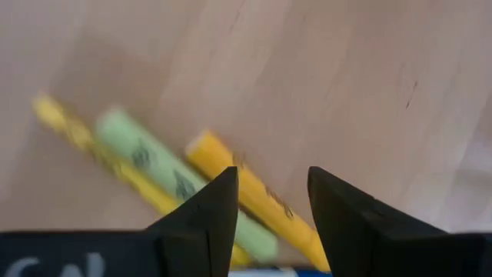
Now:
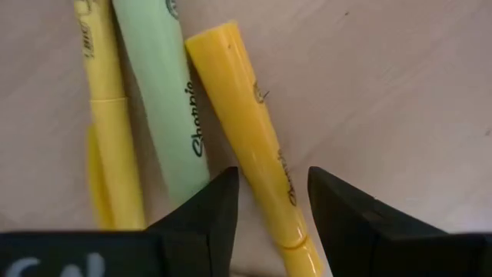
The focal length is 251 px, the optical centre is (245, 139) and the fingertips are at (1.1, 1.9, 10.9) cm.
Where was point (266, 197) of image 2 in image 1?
[268, 218]
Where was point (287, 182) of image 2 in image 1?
[281, 206]
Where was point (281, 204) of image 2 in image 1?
[282, 219]
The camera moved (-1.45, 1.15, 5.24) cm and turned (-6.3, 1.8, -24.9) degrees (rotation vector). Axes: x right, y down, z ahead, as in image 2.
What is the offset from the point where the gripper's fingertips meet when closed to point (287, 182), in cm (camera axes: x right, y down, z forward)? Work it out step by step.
In image 1: (281, 206)
Lens distortion: small
With the camera's turn undone = (281, 206) rotated by (6.3, -1.8, 24.9) degrees = (248, 185)
Shift in x = 248 − 287 = -39 px
Pixels from centre = 248 − 245 = 3 px
Depth = (focal length × move right − pixels from centre × move ahead) ÷ shift = (251 × (-1.45) − 3 × 5.24) ÷ (-39) = (-363.95 − 15.72) ÷ (-39) = -379.67 ÷ (-39) = 9.7 cm
Right of the camera = (x − centre x) × depth ÷ focal length = (287 − 245) × 9.7 ÷ 251 = 1.6 cm
Down from the camera = (y − centre y) × depth ÷ focal length = (182 − 139) × 9.7 ÷ 251 = 1.7 cm
Offset = (right, down, depth) − fingertips = (1.6, 1.7, 9.7) − (1.1, 1.9, 10.9) = (0.5, -0.2, -1.2) cm
Between the fingers? yes
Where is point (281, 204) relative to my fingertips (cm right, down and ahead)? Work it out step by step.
In image 1: (282, 219)
Lens distortion: small
With the camera's turn undone = (282, 219) rotated by (6.3, -1.8, 24.9) degrees = (243, 196)
Shift in x = 243 − 281 = -38 px
Pixels from centre = 243 − 245 = -2 px
Depth = (focal length × move right − pixels from centre × move ahead) ÷ shift = (251 × (-1.45) − (-2) × 5.24) ÷ (-38) = (-363.95 − (-10.48)) ÷ (-38) = -353.47 ÷ (-38) = 9.3 cm
Right of the camera = (x − centre x) × depth ÷ focal length = (281 − 245) × 9.3 ÷ 251 = 1.3 cm
Down from the camera = (y − centre y) × depth ÷ focal length = (204 − 139) × 9.3 ÷ 251 = 2.4 cm
Offset = (right, down, depth) − fingertips = (1.3, 2.4, 9.3) − (1.1, 1.9, 10.9) = (0.2, 0.5, -1.6) cm
Between the fingers? yes
